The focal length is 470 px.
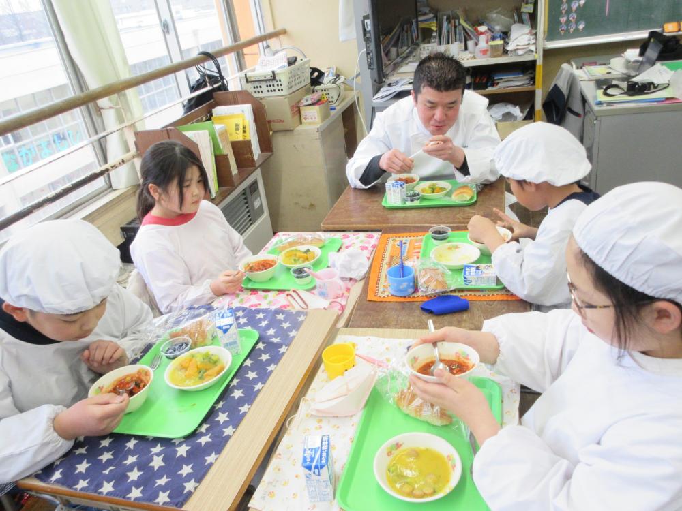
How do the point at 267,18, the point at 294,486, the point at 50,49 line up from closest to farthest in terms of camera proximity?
the point at 294,486, the point at 50,49, the point at 267,18

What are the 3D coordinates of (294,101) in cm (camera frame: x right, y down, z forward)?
(-35, -116, 358)

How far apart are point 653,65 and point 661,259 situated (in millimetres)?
3251

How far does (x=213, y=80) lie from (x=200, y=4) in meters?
0.92

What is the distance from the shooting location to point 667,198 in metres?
0.71

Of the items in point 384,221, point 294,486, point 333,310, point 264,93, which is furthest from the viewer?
point 264,93

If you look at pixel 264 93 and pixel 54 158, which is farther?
pixel 264 93

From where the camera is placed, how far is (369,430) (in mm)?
1065

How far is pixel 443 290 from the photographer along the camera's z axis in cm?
150

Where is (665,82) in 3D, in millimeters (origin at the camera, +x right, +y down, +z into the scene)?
(2008, -1075, 2939)

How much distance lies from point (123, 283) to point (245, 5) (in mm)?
3183

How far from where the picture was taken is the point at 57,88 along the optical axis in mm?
2529

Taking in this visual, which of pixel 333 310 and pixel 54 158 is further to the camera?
pixel 54 158

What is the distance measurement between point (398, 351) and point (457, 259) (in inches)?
20.1

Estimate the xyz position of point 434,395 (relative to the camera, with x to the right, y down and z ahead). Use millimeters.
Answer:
(201, 300, 1016)

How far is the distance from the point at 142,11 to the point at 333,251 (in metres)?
2.39

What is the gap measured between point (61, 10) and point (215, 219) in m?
1.35

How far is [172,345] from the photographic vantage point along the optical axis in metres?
1.36

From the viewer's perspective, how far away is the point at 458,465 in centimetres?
92

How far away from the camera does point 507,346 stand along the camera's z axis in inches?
45.1

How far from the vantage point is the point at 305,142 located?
3.57 m

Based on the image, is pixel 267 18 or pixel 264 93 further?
pixel 267 18

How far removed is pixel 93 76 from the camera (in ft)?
8.16
